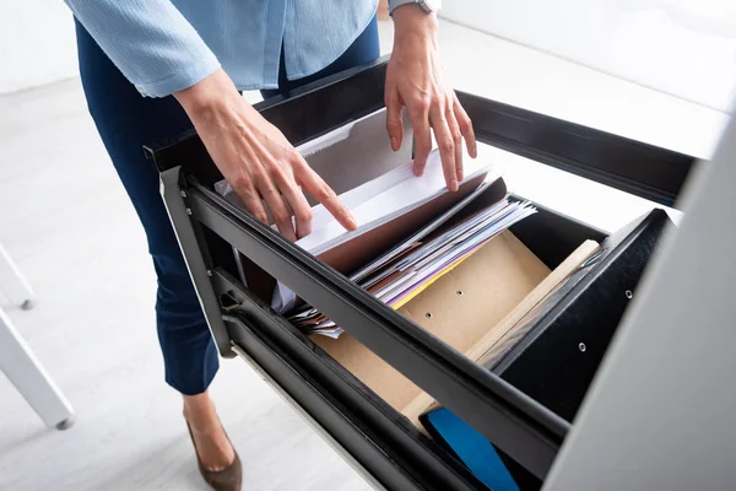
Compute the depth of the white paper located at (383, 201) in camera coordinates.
851mm
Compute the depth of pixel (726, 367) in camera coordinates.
402mm
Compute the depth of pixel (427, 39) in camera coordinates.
946mm
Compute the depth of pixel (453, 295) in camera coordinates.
932mm
